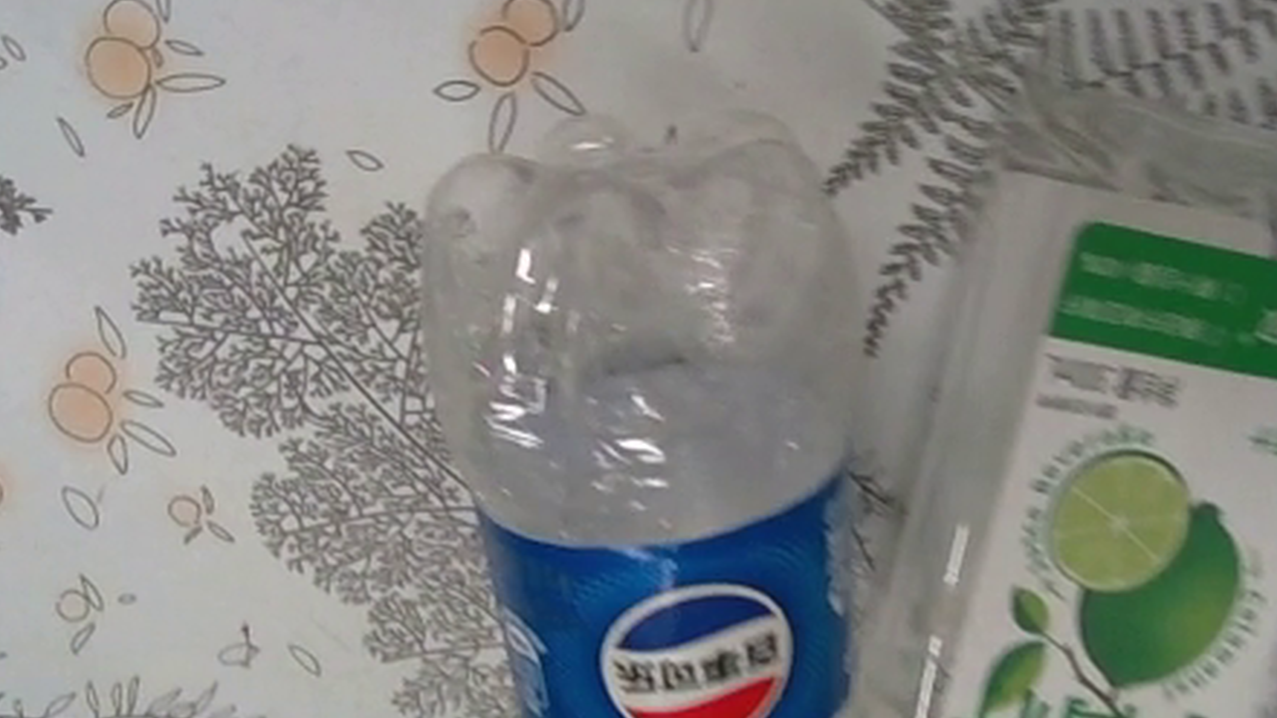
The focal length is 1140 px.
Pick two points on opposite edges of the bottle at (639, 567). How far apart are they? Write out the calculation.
Real size ≈ 5.0 cm
Edges: (490, 567), (846, 567)
Size in the image = 846 - 490 = 356 px
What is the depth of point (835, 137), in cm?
19.6
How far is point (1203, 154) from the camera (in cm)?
20.0
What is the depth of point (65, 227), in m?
0.190
